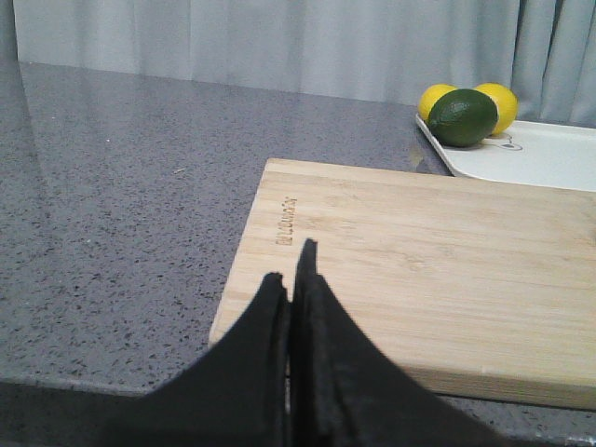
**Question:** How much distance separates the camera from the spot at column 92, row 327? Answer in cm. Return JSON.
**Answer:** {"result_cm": 22.1}

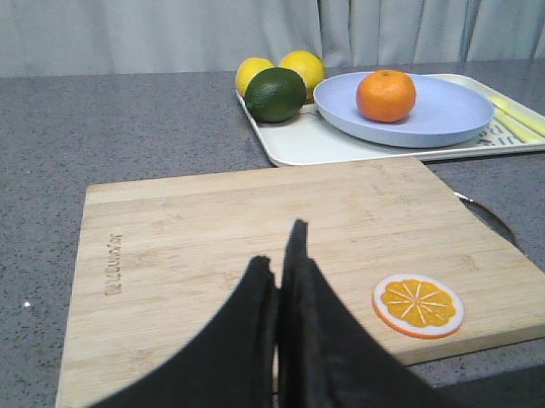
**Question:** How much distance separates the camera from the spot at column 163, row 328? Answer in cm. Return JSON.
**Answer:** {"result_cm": 31.3}

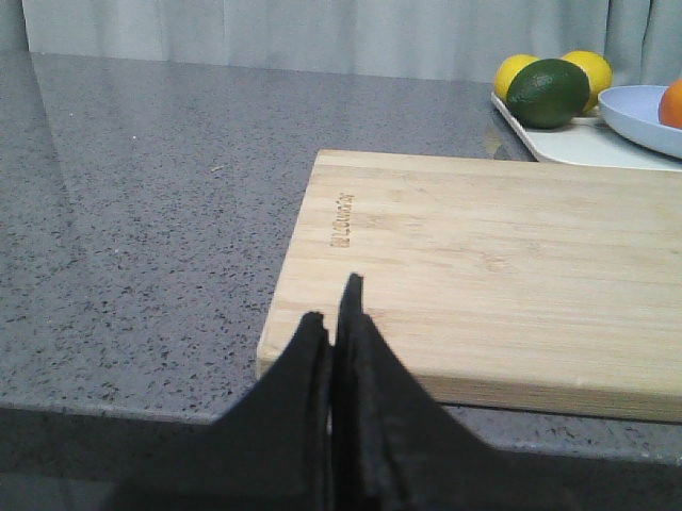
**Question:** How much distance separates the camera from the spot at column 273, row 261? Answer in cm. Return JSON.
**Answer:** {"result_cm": 28.8}

